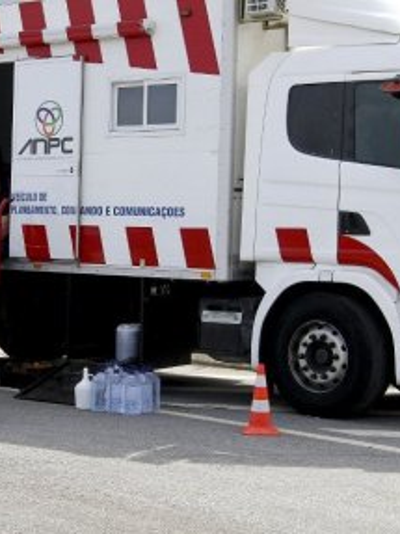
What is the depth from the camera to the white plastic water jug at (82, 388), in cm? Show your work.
Opposite edges: (83, 367), (83, 410)
Physical size across the view ≈ 36.1 cm
Size in pixels = 410 - 367 = 43 px
Focal length ≈ 1170 px
Distance from the camera = focal length × physical size / size in pixels = 1170 × 36.1 / 43 = 982.3 cm
